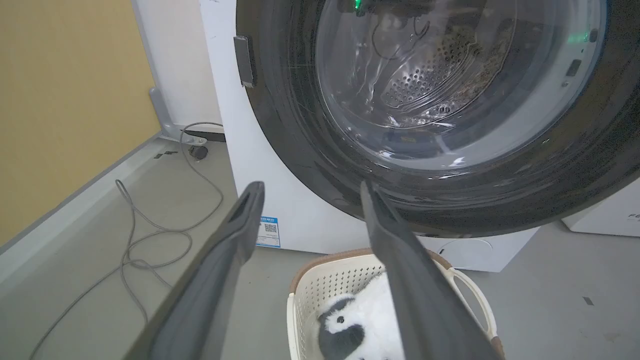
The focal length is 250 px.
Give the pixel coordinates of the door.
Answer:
(299, 150)

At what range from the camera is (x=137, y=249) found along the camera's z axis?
0.638 m

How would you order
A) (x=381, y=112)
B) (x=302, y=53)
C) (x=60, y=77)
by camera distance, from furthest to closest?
(x=60, y=77)
(x=381, y=112)
(x=302, y=53)

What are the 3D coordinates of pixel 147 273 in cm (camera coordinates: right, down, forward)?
(-41.1, 24.2, 58.0)

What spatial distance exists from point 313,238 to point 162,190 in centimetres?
58.8

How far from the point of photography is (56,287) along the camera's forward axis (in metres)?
0.544

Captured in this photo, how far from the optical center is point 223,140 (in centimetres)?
107.3

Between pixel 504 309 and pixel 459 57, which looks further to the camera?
pixel 504 309

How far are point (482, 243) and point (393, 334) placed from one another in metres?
0.277

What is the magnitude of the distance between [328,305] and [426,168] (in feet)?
1.042

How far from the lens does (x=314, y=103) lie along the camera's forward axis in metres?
0.362

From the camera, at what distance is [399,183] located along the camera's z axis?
41.0cm

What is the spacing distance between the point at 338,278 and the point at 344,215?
12.4 centimetres

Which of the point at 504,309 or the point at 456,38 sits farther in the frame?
the point at 504,309

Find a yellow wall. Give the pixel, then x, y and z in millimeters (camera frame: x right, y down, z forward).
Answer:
(64, 100), at (-684, -200, 629)

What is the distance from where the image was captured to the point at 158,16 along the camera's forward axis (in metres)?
0.807

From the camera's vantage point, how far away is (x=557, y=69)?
31.1 centimetres

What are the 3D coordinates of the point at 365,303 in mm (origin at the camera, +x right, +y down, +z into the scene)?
(85, 226, 425)

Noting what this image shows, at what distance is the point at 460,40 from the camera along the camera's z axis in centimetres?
33.7
